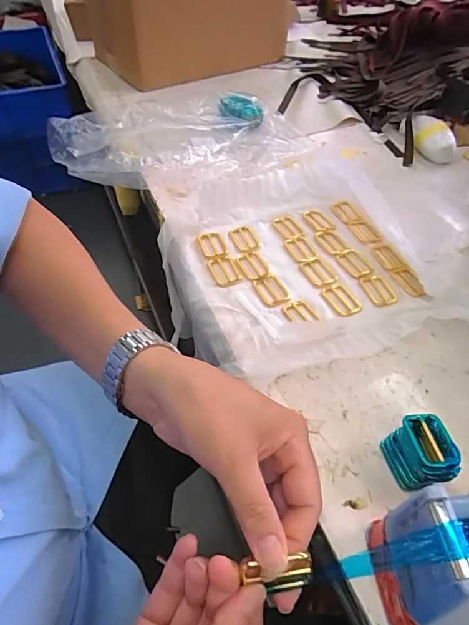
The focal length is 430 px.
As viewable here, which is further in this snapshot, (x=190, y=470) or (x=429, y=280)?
(x=190, y=470)

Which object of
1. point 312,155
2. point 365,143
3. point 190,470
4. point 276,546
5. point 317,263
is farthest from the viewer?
point 365,143

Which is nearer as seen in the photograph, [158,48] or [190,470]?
[190,470]

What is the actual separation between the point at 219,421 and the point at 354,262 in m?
0.327

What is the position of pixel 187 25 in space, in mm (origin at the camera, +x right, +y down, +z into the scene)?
(-99, -605, 914)

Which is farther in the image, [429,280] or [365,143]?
[365,143]

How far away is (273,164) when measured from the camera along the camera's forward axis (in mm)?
677

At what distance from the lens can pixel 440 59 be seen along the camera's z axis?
2.826 feet

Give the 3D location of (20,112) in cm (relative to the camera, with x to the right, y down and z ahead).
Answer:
(-79.9, -74.5, 161.8)

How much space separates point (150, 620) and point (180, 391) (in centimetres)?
14.2

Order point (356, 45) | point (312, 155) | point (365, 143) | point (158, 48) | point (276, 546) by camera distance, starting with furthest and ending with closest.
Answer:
point (356, 45) → point (158, 48) → point (365, 143) → point (312, 155) → point (276, 546)

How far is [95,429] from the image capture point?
47.6cm

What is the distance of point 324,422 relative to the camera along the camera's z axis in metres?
0.383

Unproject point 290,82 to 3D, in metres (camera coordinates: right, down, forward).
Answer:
(0.120, -0.491, 0.924)

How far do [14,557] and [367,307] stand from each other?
0.383 m

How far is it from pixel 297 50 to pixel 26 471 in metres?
1.144

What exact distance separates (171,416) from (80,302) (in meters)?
0.132

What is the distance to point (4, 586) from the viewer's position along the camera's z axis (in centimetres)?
24.8

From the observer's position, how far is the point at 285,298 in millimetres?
484

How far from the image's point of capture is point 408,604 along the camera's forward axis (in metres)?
0.260

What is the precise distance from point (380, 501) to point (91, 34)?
45.12 inches

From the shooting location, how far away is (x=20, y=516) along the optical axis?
0.892 ft

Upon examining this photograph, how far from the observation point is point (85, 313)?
343 mm
